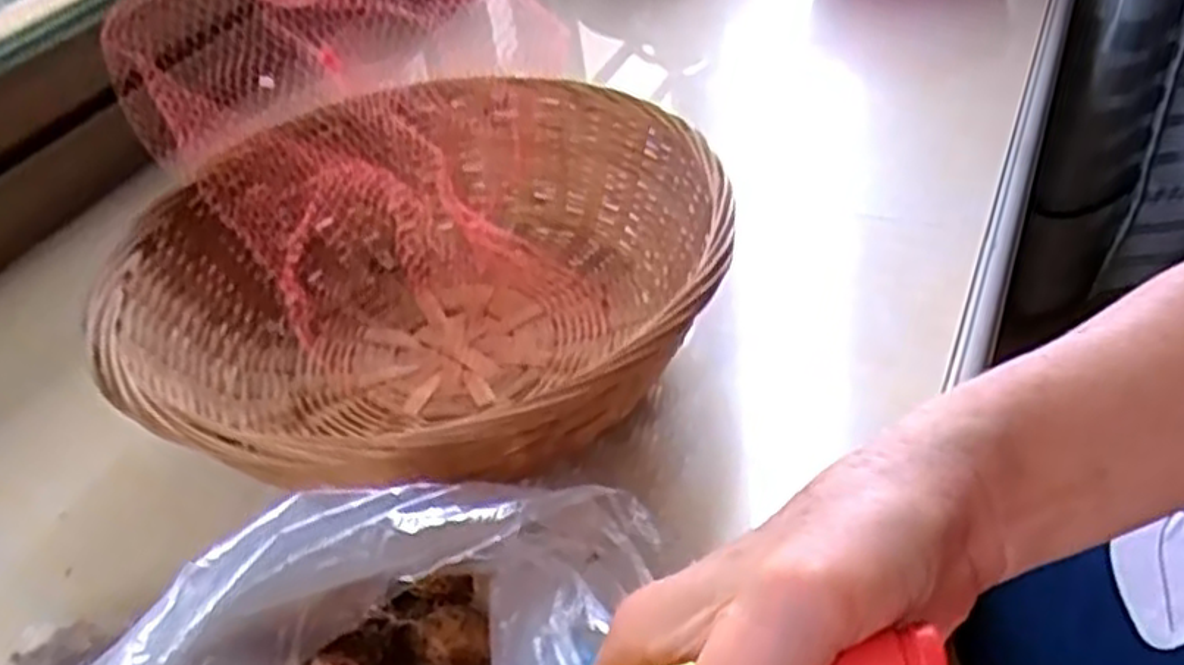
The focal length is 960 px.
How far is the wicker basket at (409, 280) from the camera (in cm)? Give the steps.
Edges: (95, 295), (731, 260)
Actual span ≈ 28.7 cm
Apparent span = √((731 - 95)² + (295 - 260)²) = 637 px
Depth = focal length · actual span / apparent span = 960 · 28.7 / 637 = 43.3 cm
